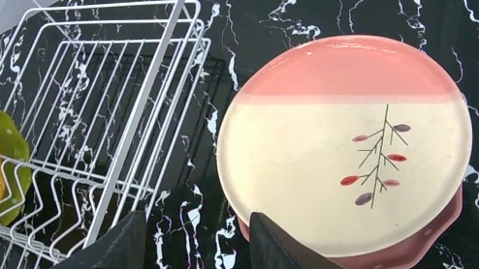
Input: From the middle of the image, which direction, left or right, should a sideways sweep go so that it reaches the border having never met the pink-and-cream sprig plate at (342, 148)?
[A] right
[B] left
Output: [B]
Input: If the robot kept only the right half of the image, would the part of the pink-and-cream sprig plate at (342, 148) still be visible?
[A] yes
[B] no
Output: [A]
